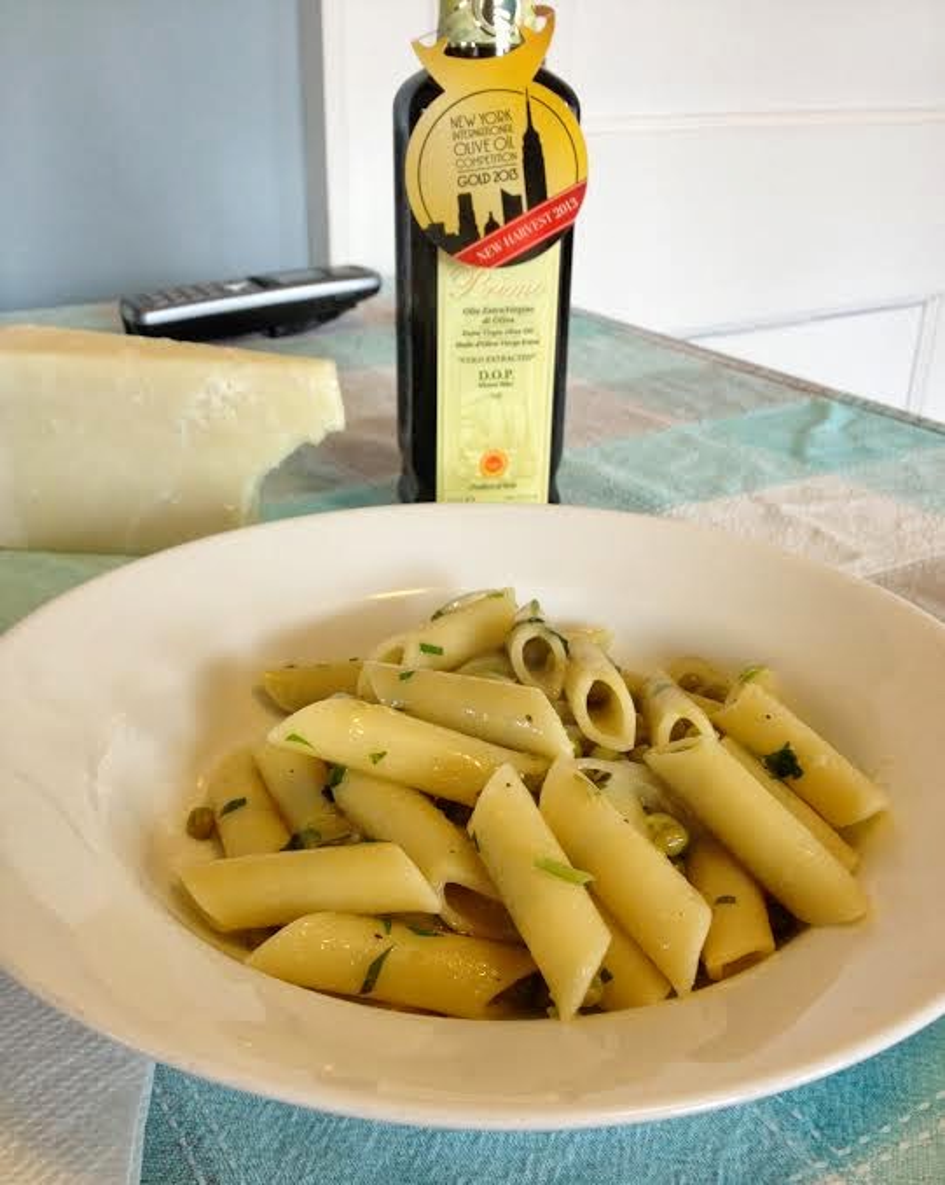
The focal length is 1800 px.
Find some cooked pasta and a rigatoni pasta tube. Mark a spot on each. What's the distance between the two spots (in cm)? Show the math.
Cooked pasta: pixel (521, 820), depth ≈ 41.6 cm
Rigatoni pasta tube: pixel (393, 965), depth ≈ 40.3 cm
Offset across the image ≈ 4.2 cm
Depth offset = 41.6 - 40.3 = 1.3 cm
Distance = √(offset across the image² + depth offset²) = √(4.2² + 1.3²) = 4.4 cm
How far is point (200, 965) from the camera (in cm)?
38.3
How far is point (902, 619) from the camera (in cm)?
46.4
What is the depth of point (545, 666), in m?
0.469
